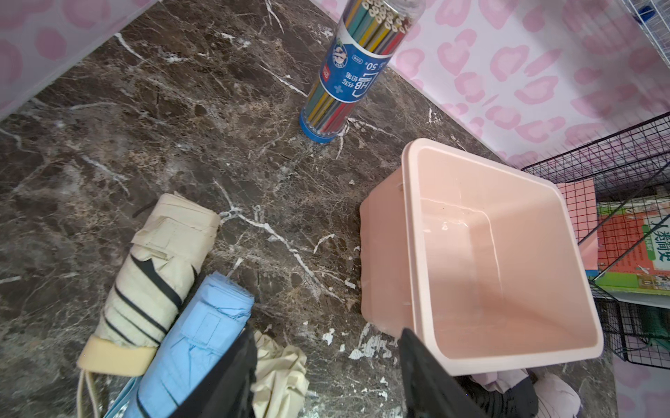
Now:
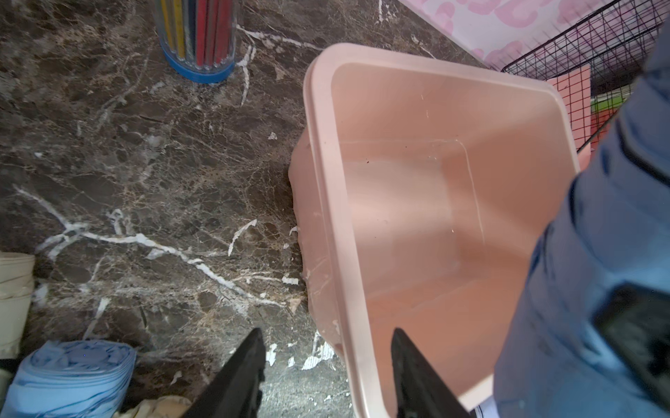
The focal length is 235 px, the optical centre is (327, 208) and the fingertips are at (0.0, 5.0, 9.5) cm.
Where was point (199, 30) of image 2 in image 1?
[333, 115]
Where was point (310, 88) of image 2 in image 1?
[405, 157]
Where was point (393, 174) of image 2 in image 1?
[431, 227]
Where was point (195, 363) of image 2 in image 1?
[281, 322]
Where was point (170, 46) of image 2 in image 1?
[307, 119]
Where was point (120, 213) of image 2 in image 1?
[259, 208]
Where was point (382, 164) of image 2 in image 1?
[426, 216]
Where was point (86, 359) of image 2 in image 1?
[235, 287]
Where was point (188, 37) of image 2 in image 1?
[325, 117]
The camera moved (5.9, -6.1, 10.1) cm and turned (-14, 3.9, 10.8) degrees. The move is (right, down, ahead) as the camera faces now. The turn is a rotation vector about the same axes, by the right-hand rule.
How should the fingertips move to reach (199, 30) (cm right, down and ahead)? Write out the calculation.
Match in image 1: (333, 115)
Lens distortion: small
Without the rotation = (333, 115) rotated by (14, -3.9, -10.8) degrees = (291, 42)
Disparity in x = 291 − 199 = 92 px
Pixels from centre = 291 − 327 = -36 px
Depth = (focal length × move right − pixels from centre × move ahead) / disparity = (235 × 5.9 − (-36) × 10.1) / 92 = (1386.5 − (-363.6)) / 92 = 1750.1 / 92 = 19.0 cm
Right of the camera ≈ -10.4 cm
Down from the camera ≈ -13.5 cm
Offset = (right, down, depth) − fingertips = (-10.4, -13.5, 19.0) − (0.0, 5.0, 9.5) = (-10.4, -18.5, 9.5) cm
Is that point where the fingertips would close? no
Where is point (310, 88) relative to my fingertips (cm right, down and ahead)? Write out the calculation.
Match in image 1: (405, 157)
Lens distortion: small
Without the rotation = (405, 157) rotated by (14, -3.9, -10.8) degrees = (377, 80)
Disparity in x = 377 − 310 = 67 px
Pixels from centre = 377 − 327 = 50 px
Depth = (focal length × move right − pixels from centre × move ahead) / disparity = (235 × 5.9 − 50 × 10.1) / 67 = (1386.5 − 505) / 67 = 881.5 / 67 = 13.2 cm
Right of the camera ≈ -0.9 cm
Down from the camera ≈ -6.3 cm
Offset = (right, down, depth) − fingertips = (-0.9, -6.3, 13.2) − (0.0, 5.0, 9.5) = (-0.9, -11.3, 3.7) cm
Is that point where the fingertips would close? no
